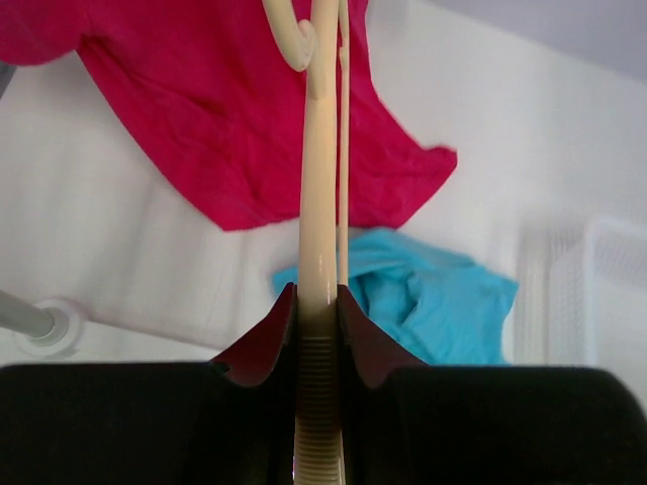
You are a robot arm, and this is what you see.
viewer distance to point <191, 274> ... 43.9 cm.
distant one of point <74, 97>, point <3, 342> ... Point <74, 97>.
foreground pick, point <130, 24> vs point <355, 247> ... Point <130, 24>.
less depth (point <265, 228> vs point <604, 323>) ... Point <265, 228>.
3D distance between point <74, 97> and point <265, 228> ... 27.7 cm.
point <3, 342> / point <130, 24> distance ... 31.6 cm.
